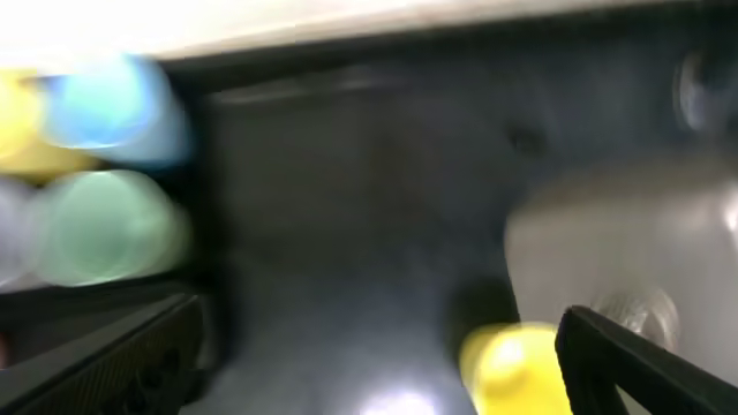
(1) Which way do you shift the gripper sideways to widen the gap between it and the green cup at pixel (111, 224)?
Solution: right
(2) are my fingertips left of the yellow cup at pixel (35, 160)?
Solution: nope
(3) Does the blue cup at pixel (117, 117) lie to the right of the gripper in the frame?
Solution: nope
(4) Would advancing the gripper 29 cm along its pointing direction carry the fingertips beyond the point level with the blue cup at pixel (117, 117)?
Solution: yep
